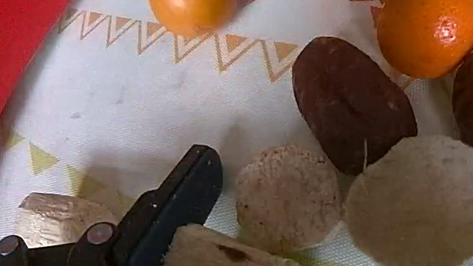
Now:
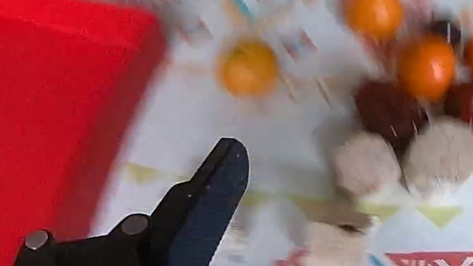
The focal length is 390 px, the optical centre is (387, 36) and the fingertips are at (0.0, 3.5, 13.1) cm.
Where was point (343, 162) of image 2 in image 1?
[246, 193]
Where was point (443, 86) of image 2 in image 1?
[456, 53]
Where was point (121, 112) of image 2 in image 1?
out of view
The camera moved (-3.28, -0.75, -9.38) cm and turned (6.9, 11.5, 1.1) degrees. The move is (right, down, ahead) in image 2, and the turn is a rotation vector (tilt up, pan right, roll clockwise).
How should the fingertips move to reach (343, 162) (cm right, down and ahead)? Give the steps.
Same point in image 1: (246, 193)
Lens distortion: significant, but it mostly cancels in the depth
Corrected for the turn = (246, 193) rotated by (-6.9, -11.5, -1.1) degrees = (140, 275)
Shift in x = 140 - 343 = -203 px
Pixels from centre = 140 - 387 = -247 px
Depth = (focal length * move right - pixels from centre * move ahead) / shift = (390 * (-3.28) - (-247) * (-9.38)) / (-203) = (-1279.2 - 2316.86) / (-203) = -3596.06 / (-203) = 17.7 cm
Right of the camera: about -2.1 cm
Down from the camera: about 6.0 cm
Offset = (right, down, depth) - fingertips = (-2.1, 6.0, 17.7) - (0.0, 3.5, 13.1) = (-2.1, 2.5, 4.6) cm
Between the fingers? no
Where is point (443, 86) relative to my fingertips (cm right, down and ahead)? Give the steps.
Same point in image 1: (456, 53)
Lens distortion: small
Corrected for the turn = (456, 53) rotated by (-6.9, -11.5, -1.1) degrees = (378, 99)
Shift in x = 378 - 443 = -65 px
Pixels from centre = 378 - 387 = -9 px
Depth = (focal length * move right - pixels from centre * move ahead) / shift = (390 * (-3.28) - (-9) * (-9.38)) / (-65) = (-1279.2 - 84.42) / (-65) = -1363.62 / (-65) = 21.0 cm
Right of the camera = (x - centre x) * depth / focal length = (443 - 387) * 21.0 / 390 = 3.0 cm
Down from the camera = (y - centre y) * depth / focal length = (86 - 36) * 21.0 / 390 = 2.7 cm
Offset = (right, down, depth) - fingertips = (3.0, 2.7, 21.0) - (0.0, 3.5, 13.1) = (3.0, -0.8, 7.9) cm
Between the fingers? no
